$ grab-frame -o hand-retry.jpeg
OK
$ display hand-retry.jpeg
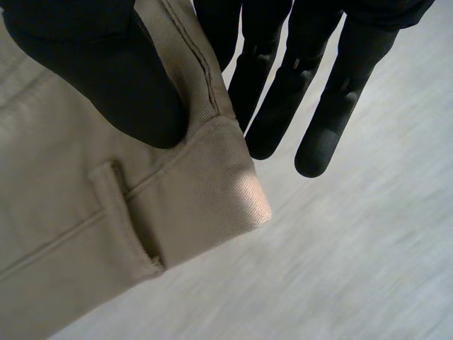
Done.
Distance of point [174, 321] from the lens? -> ~19.3 inches
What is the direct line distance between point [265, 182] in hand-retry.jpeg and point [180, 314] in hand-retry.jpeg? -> ~11.1 inches
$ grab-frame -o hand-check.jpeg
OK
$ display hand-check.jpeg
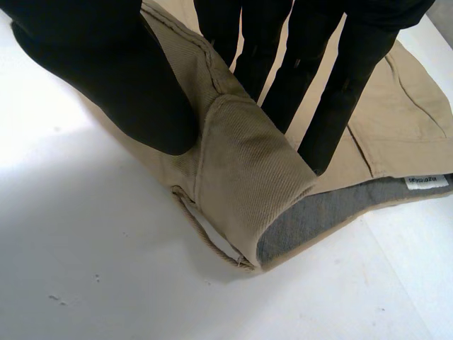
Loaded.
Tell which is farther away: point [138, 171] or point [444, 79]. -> point [444, 79]
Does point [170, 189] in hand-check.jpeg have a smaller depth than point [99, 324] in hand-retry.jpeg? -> yes
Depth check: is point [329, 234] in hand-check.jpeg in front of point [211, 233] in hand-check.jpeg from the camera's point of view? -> no
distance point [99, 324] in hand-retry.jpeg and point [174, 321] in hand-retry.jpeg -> ~5.0 inches
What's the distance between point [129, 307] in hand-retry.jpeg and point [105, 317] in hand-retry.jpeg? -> ~1.6 inches
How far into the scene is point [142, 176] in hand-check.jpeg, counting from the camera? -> ~6.6 inches
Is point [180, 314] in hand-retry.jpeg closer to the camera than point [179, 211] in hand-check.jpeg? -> no
